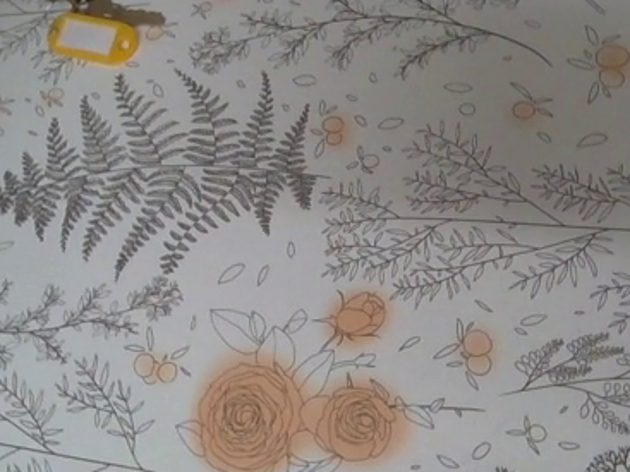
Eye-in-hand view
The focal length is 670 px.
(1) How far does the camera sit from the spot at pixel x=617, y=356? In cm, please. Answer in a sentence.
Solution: The camera is separated from the spot at pixel x=617, y=356 by 23.5 centimetres.
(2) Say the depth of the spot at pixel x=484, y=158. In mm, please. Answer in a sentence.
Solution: In camera coordinates, the spot at pixel x=484, y=158 has a depth of 269 millimetres.
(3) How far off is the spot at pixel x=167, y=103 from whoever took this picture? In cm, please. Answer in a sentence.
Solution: Seen from the camera, the spot at pixel x=167, y=103 lies at a depth of 30.9 centimetres.
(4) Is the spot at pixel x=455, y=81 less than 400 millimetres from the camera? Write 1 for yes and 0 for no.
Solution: 1
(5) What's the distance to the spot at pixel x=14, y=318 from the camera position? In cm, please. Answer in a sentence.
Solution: The camera is separated from the spot at pixel x=14, y=318 by 28.9 centimetres.
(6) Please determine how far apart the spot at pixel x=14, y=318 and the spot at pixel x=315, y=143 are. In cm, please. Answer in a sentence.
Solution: The real-world distance between the spot at pixel x=14, y=318 and the spot at pixel x=315, y=143 is approximately 14.9 centimetres.
